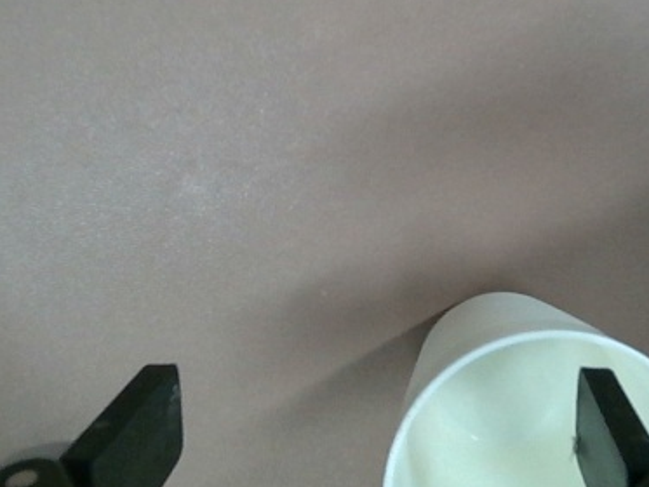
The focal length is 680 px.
lateral correction for the white IKEA cup: right: 1.6 inches
gripper advance to level with the white IKEA cup: 2.6 inches
